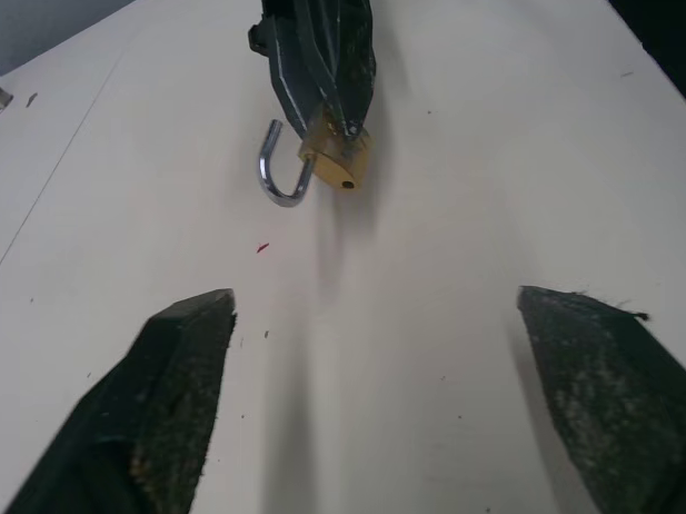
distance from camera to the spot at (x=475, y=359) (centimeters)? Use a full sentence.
From the lens, the spot at (x=475, y=359) is about 12 cm away.
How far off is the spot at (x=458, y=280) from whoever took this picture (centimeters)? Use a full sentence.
In this image, the depth of the spot at (x=458, y=280) is roughly 14 cm.
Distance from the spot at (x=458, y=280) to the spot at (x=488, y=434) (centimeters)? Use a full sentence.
Going straight from the spot at (x=488, y=434) to the spot at (x=458, y=280) covers 5 cm.
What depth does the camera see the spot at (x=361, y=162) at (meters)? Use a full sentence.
Looking through the camera, the spot at (x=361, y=162) is about 0.15 m away.
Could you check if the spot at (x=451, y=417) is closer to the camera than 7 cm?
no
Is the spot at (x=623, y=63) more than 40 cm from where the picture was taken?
no
